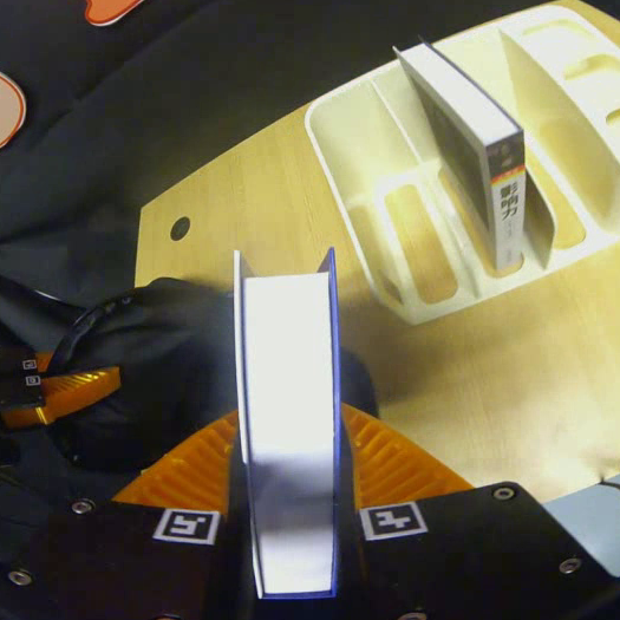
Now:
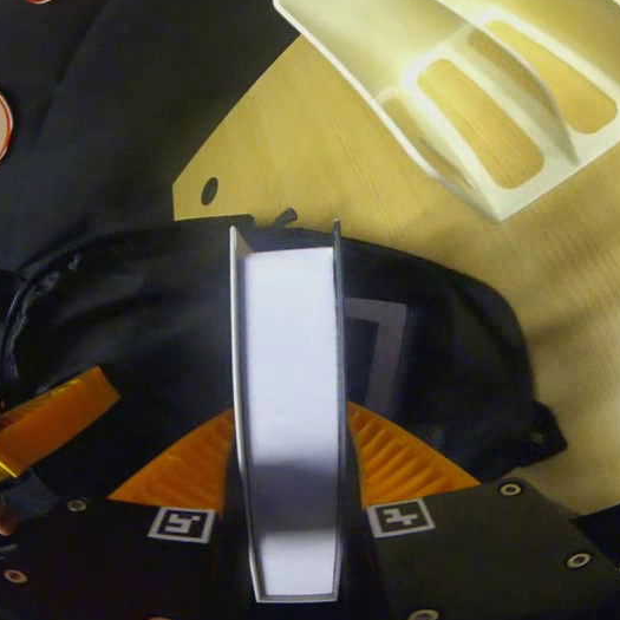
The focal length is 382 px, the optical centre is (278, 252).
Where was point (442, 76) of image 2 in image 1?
[406, 200]
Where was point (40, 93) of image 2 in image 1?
[59, 103]
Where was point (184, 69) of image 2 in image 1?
[192, 117]
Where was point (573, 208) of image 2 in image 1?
[467, 326]
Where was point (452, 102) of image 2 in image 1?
[406, 223]
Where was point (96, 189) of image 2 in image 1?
[71, 196]
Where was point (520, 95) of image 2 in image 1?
[459, 233]
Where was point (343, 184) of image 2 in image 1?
[300, 262]
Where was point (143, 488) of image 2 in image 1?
on the gripper
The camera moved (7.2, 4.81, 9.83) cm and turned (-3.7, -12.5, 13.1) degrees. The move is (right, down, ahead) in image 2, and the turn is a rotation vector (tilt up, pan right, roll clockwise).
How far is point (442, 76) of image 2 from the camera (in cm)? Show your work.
Match in image 1: (406, 200)
Lens distortion: too large to triangulate
Depth by eye ≈ 32.4 cm
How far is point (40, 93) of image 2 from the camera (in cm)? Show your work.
Match in image 1: (59, 103)
Lens distortion: too large to triangulate
Depth by eye ≈ 46.2 cm
